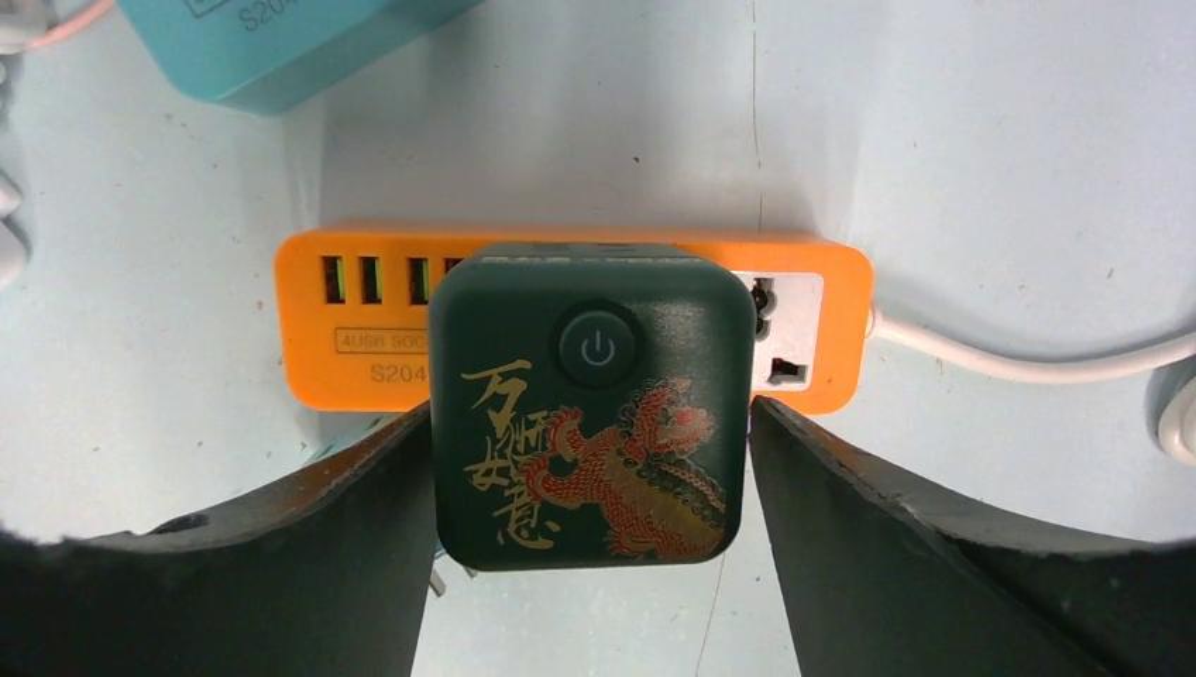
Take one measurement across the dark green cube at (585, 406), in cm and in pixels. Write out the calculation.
Actual span ~ 5.3 cm
Edge pixels: (432, 406), (746, 406)
Span in pixels = 746 - 432 = 314 px
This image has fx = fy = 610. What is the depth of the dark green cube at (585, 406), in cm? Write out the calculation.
Distance from the camera = focal length * actual span / span in pixels = 610 * 5.3 / 314 = 10.3 cm
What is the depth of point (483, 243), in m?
0.16
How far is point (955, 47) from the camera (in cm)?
18.0
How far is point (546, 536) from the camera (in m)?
0.10
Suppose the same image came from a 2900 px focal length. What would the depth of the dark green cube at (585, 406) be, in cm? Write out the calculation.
Distance from the camera = focal length * actual span / span in pixels = 2900 * 5.3 / 314 = 48.9 cm
